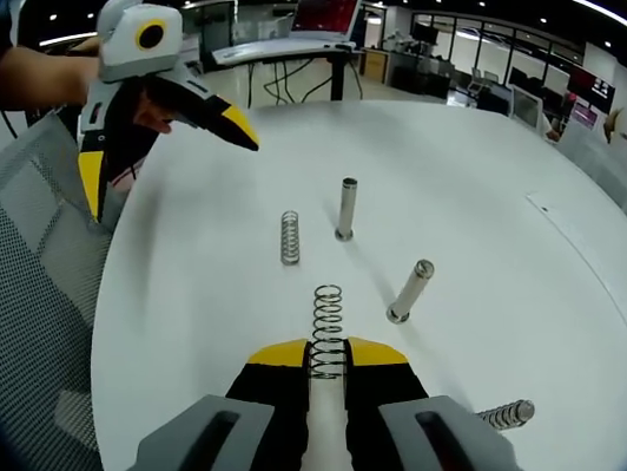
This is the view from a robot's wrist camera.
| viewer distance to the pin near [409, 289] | 5.6 inches |
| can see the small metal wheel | No |
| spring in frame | Yes |
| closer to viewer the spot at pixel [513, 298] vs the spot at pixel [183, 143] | The spot at pixel [513, 298] |
